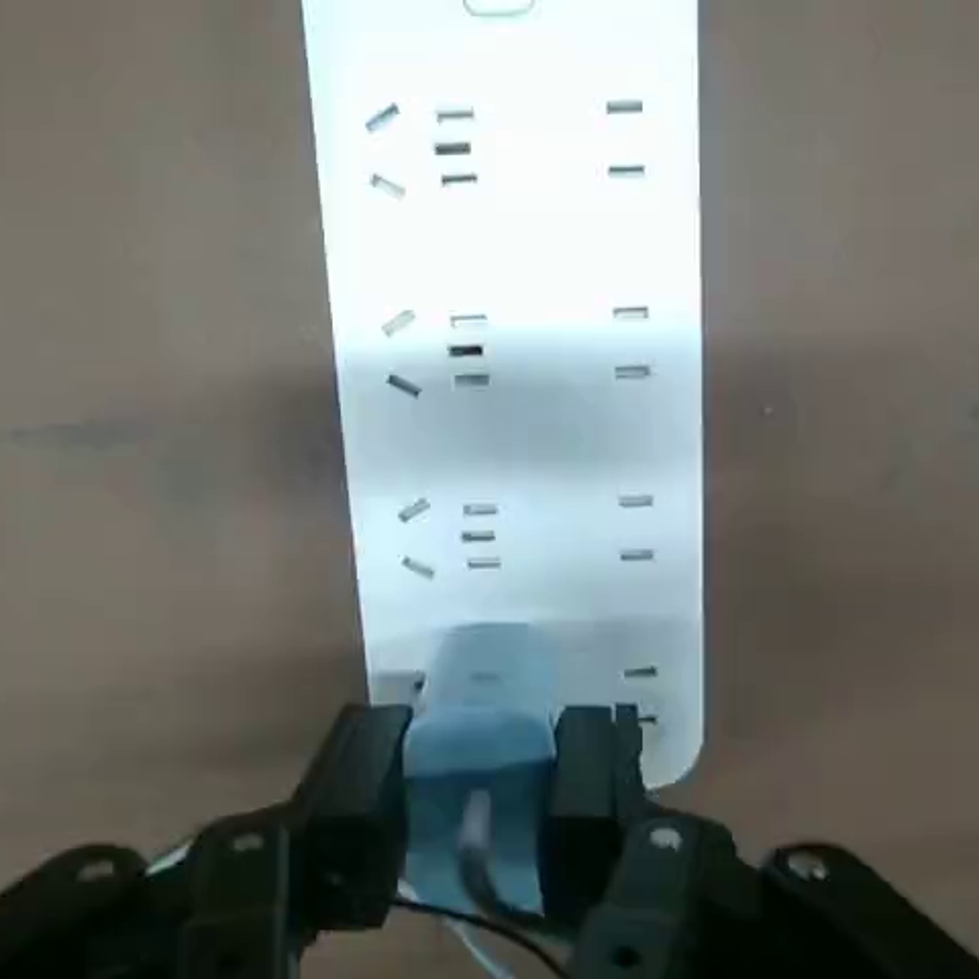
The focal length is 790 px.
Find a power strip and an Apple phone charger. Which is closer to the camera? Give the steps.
Power strip: pixel (514, 366), depth: about 16.9 cm
Apple phone charger: pixel (480, 731), depth: about 12.9 cm
Compare the depths: 12.9 < 16.9
Closer: Apple phone charger
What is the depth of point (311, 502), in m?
0.20
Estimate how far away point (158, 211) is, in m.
0.18
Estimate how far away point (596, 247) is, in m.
0.16
